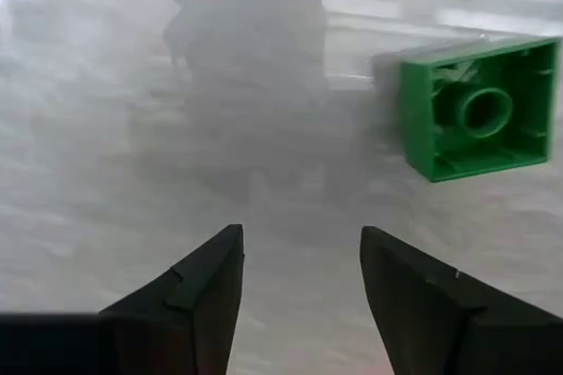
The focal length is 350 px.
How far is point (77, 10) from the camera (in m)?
0.10
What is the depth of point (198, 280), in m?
0.07
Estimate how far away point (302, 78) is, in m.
0.11
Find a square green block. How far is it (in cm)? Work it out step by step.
Pixel: (478, 87)
Edge pixels: (476, 42), (492, 171)
Size in pixels = sqrt((492 - 476)^2 + (171 - 42)^2) = 130 px
Actual size: about 4.0 cm
Depth = focal length * actual size / size in pixels = 350 * 4.0 / 130 = 10.8 cm
